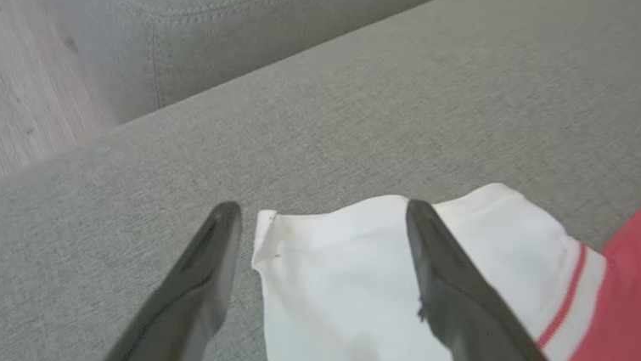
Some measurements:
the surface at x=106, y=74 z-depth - 39 cm
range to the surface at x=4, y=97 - 69 cm
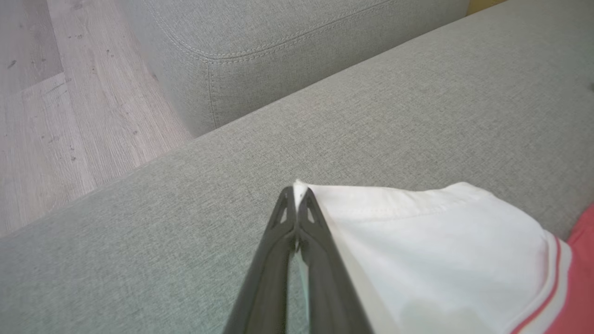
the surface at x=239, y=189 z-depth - 15 cm
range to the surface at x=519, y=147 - 17 cm
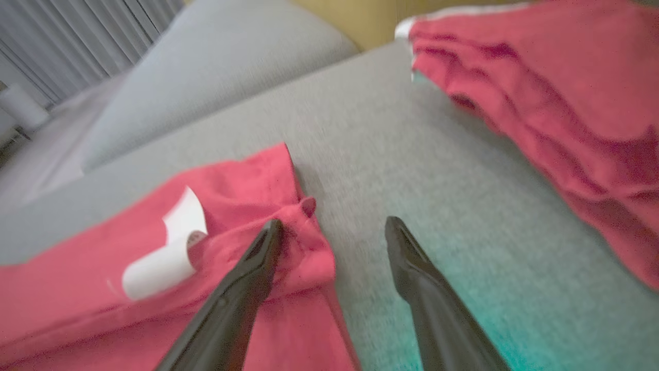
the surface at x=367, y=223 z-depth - 12 cm
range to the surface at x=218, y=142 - 21 cm
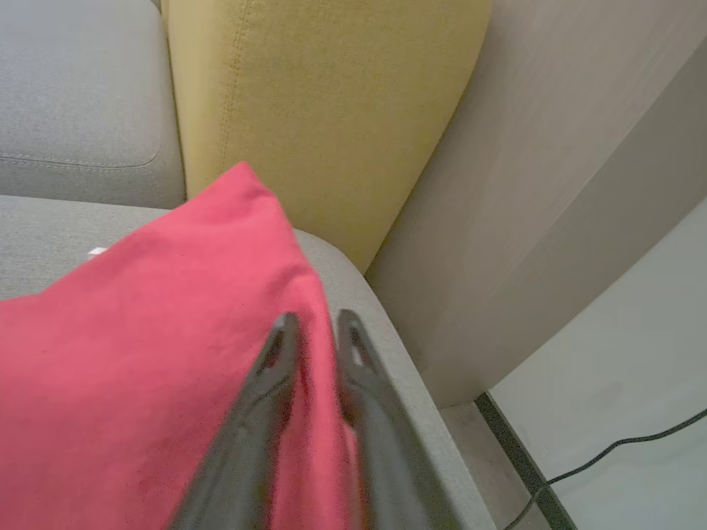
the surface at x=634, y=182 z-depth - 40 cm
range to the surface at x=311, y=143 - 43 cm
